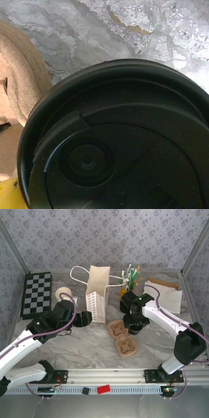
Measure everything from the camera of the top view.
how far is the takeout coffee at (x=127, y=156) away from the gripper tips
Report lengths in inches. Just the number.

1.1

